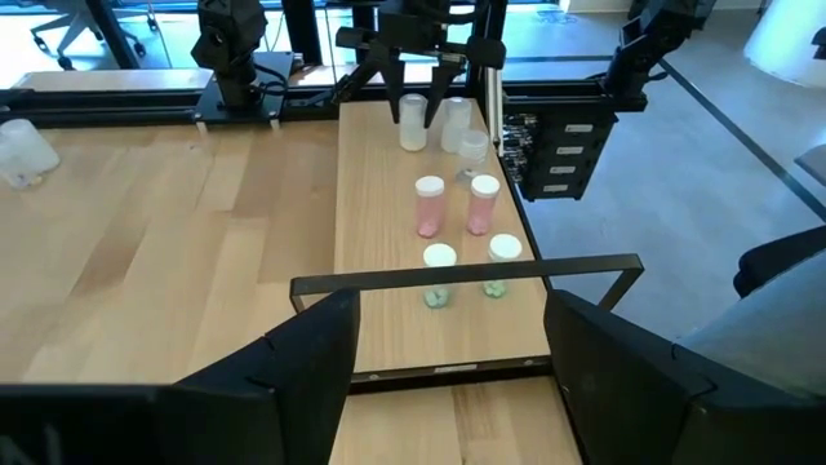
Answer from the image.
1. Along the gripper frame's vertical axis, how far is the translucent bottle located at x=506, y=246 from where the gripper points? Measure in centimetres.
down: 7.0
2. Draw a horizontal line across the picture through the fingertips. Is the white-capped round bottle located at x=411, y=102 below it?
no
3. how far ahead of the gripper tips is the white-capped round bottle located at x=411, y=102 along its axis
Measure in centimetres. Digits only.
43.0
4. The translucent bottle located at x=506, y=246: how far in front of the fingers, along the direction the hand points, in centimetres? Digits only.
22.6
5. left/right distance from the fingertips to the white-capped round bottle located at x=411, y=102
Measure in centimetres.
left: 1.9
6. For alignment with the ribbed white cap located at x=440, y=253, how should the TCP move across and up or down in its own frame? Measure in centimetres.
right: 0.8, down: 7.4
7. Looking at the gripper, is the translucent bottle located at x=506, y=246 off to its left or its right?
right
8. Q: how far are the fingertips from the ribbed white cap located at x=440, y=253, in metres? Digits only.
0.231
